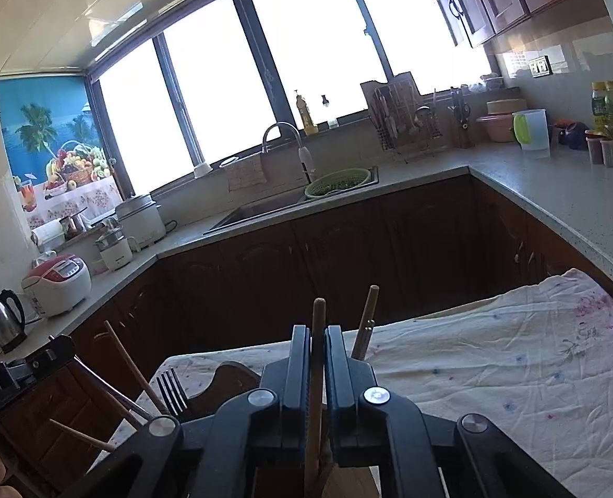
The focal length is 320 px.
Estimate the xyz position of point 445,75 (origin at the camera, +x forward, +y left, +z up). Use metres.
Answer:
(1.513, -0.787, 0.989)

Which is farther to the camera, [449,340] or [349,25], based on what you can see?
[349,25]

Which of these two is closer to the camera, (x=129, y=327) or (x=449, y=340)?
(x=449, y=340)

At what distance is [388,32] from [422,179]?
1.084m

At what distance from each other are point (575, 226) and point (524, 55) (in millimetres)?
1292

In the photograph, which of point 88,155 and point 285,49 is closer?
point 285,49

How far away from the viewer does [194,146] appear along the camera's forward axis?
1.997 meters

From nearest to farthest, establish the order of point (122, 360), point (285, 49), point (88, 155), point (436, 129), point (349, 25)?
point (122, 360)
point (436, 129)
point (349, 25)
point (285, 49)
point (88, 155)

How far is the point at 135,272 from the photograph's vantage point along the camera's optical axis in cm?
129.9

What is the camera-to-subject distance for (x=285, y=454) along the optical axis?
0.217 ft

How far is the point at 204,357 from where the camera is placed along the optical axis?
55.1cm

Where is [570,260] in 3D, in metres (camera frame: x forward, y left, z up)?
(0.439, -0.480, -0.021)

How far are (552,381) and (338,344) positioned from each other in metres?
0.319

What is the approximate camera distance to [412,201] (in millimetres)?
1140

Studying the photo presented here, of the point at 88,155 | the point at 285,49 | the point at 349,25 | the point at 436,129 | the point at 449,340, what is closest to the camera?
the point at 449,340

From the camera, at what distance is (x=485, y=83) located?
1.364m

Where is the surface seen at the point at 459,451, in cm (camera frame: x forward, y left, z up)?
(5.8, -3.6, -4.7)

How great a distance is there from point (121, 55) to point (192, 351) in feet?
6.978

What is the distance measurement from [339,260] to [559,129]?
1085 millimetres

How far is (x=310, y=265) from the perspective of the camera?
1324 mm

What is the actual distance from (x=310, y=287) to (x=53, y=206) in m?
1.636

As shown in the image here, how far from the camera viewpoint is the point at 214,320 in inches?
60.82

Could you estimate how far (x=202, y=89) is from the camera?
1859 mm
